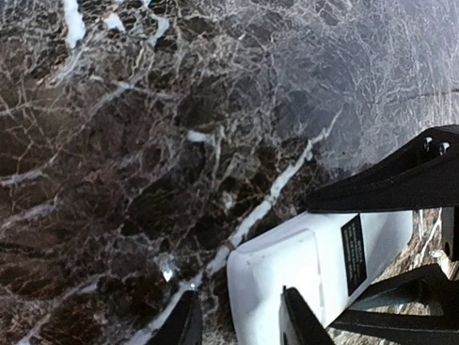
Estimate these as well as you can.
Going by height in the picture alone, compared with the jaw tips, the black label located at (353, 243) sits higher.
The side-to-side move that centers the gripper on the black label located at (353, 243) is 5.1 centimeters to the right.
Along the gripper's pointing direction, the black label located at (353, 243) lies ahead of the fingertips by 3.9 centimeters.
